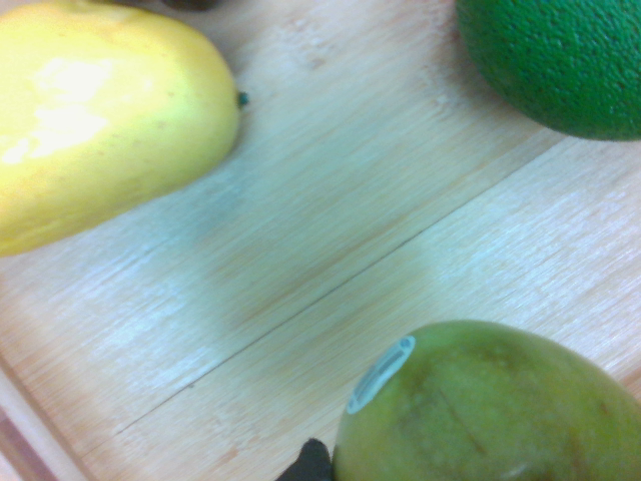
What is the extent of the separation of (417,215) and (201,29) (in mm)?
97

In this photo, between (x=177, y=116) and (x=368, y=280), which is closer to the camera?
(x=177, y=116)

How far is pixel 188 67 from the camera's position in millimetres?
167

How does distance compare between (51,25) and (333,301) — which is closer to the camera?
(51,25)

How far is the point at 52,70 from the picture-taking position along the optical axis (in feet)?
0.520

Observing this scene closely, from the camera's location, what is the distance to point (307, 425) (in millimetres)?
221

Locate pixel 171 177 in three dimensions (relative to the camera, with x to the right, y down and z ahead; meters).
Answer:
(-0.043, -0.016, 0.175)

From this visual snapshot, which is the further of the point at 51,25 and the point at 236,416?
the point at 236,416

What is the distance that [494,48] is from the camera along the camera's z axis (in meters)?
0.169

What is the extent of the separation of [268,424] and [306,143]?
0.101 m

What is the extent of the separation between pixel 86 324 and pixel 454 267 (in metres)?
0.130

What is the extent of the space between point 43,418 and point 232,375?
0.065 m

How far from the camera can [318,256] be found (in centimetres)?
21.5

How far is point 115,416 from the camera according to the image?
21.4 centimetres

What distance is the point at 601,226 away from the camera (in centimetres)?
22.0

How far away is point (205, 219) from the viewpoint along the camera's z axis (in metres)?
0.211

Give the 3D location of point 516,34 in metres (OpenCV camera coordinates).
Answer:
(0.051, -0.053, 0.162)

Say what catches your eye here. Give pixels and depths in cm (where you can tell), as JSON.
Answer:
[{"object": "yellow fruit", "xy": [100, 111], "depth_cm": 16.0}, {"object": "tray floor", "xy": [300, 251], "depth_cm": 21.4}, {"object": "apple", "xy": [491, 401]}]
